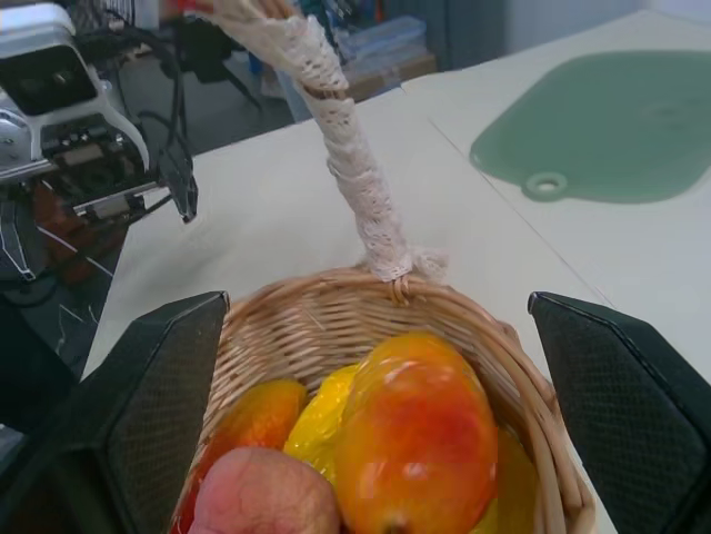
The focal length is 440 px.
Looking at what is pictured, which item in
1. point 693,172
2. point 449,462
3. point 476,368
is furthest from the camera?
point 693,172

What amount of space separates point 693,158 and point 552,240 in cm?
16.2

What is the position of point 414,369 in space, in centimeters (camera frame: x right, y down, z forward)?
(2.7, 4.2, 17.9)

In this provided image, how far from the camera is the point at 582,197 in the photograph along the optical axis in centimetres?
39.9

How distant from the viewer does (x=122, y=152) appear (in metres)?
0.250

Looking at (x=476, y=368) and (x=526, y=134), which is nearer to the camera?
(x=476, y=368)

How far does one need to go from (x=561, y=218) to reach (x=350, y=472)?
0.318 metres

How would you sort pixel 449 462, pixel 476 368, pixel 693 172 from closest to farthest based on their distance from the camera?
1. pixel 449 462
2. pixel 476 368
3. pixel 693 172

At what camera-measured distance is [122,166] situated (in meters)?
0.254

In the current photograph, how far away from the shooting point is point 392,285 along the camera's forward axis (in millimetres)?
230

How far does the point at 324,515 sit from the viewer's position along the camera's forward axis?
6.06 inches

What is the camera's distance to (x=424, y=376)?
0.575ft

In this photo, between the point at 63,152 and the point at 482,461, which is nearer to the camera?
the point at 482,461

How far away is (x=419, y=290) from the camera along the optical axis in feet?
0.740

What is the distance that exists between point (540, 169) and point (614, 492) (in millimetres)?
426

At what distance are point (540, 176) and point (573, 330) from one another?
397 millimetres

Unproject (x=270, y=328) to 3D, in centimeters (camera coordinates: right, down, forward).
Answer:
(-4.4, 3.5, 24.7)

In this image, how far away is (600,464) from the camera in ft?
0.245

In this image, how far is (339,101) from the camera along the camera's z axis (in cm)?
16.7

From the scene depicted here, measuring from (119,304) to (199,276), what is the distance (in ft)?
0.306

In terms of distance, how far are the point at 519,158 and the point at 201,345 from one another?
45.5cm

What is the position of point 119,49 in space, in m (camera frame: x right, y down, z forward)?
(-0.129, -0.122, 0.244)

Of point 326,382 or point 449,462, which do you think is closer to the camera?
point 449,462
